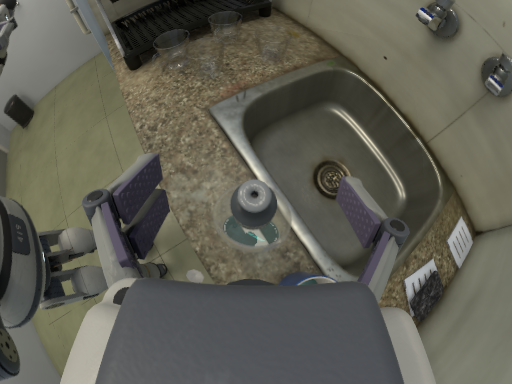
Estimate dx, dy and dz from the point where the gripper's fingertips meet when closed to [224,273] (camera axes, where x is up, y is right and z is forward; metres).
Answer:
(-0.129, -0.046, 0.180)

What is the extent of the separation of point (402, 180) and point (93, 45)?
2931 mm

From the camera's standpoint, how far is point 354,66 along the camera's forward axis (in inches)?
18.21

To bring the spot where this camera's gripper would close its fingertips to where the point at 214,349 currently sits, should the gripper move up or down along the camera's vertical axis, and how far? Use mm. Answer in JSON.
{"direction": "down", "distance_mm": 17}

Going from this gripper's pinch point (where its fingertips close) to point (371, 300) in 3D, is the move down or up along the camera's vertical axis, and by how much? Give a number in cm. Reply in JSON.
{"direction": "down", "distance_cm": 1.6}

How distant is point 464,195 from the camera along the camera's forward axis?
34.9 centimetres

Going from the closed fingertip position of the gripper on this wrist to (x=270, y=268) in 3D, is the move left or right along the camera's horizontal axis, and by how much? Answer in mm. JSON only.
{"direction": "right", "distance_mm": 25}

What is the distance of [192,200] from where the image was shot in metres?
0.34

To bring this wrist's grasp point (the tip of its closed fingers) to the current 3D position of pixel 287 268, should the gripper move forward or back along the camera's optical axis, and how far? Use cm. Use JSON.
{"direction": "forward", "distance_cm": 18.6}

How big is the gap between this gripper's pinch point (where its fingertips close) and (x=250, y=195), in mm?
12

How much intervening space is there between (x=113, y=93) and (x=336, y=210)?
1924 millimetres

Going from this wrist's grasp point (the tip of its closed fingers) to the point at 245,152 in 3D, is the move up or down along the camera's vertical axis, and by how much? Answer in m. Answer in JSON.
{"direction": "up", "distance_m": 0.066}

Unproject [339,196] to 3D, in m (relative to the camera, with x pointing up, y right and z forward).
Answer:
(-0.003, 0.055, 0.134)

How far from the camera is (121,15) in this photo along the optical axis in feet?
1.58

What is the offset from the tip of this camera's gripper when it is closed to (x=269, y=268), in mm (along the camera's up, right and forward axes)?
(-122, 24, 185)

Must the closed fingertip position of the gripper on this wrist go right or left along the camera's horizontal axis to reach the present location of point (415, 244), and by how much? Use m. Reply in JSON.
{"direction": "right", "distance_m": 0.317}

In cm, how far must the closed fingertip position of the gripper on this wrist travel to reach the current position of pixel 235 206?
1.7

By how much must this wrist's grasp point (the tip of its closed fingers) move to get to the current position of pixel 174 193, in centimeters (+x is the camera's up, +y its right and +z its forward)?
(-0.6, -13.6, 21.4)

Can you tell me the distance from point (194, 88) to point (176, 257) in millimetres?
940

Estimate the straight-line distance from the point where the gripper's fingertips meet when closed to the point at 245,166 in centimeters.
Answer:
23.7
